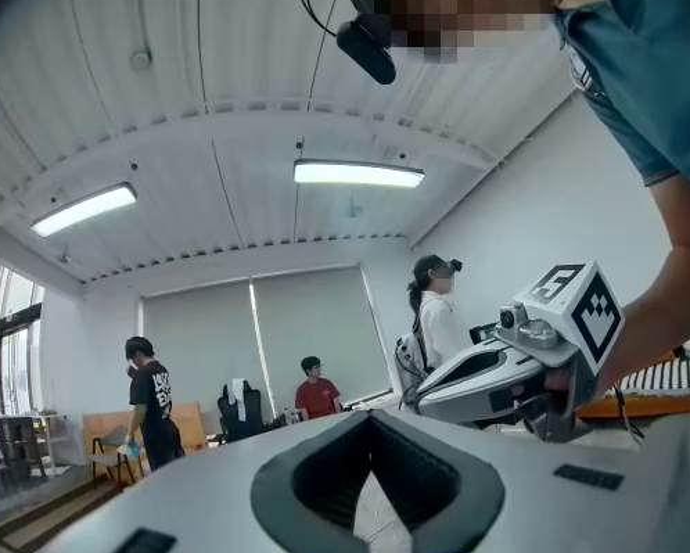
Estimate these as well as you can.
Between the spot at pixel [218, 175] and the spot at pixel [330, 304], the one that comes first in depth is the spot at pixel [218, 175].
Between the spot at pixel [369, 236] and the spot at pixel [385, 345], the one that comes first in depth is the spot at pixel [385, 345].
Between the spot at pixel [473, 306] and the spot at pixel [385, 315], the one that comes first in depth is the spot at pixel [473, 306].
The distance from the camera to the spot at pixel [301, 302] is three hundred one centimetres.
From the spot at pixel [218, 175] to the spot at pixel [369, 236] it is two hundred thirty-three centimetres.
